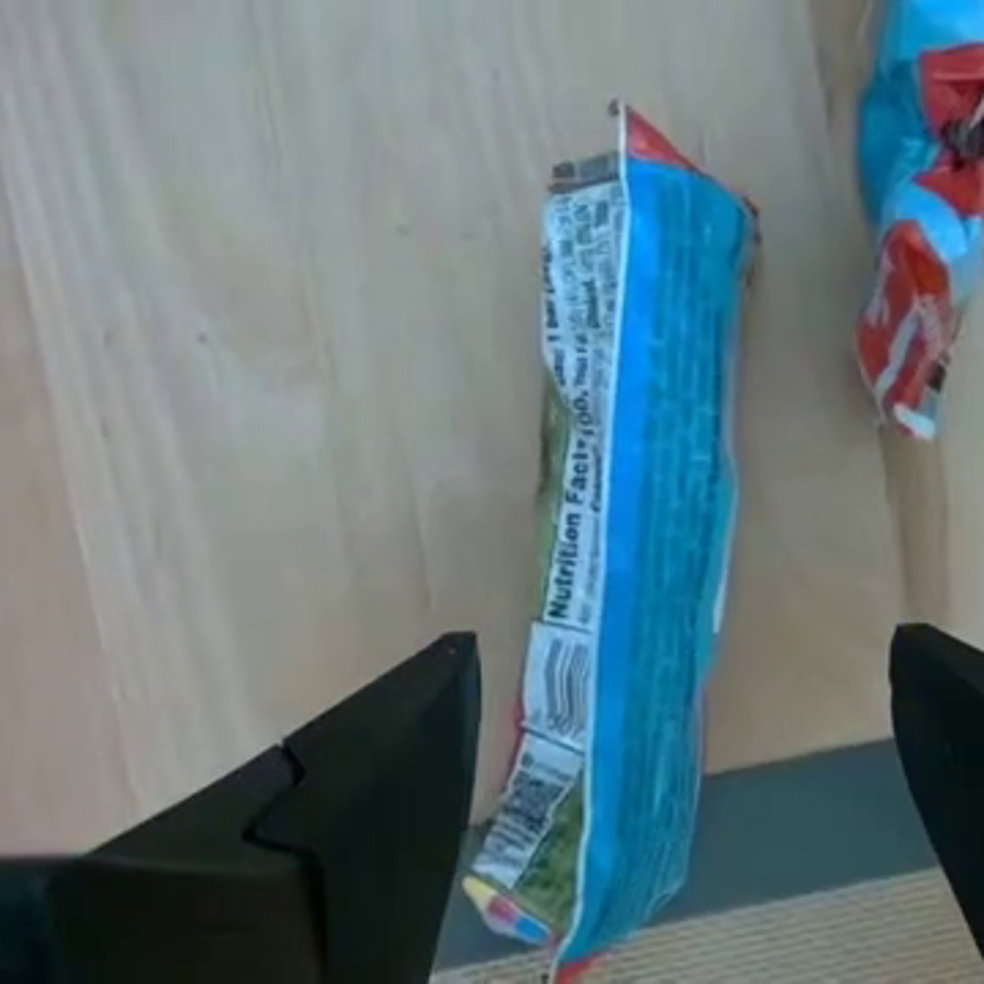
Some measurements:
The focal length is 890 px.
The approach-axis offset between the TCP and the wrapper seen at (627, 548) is 2.3 cm.
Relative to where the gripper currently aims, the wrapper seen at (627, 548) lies 0.6 cm left and 0.5 cm up.
